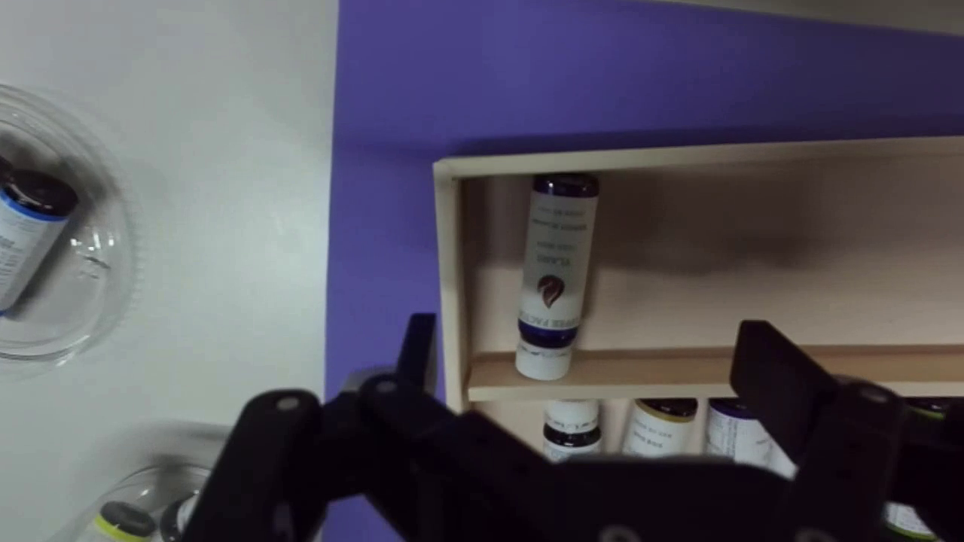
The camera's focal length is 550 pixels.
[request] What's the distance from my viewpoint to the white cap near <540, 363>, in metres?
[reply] 0.212
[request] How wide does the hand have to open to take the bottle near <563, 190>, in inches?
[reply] 0.9
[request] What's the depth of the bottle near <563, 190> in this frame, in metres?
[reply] 0.191
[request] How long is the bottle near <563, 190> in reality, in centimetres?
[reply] 8.0
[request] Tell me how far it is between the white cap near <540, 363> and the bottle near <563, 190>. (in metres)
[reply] 0.067
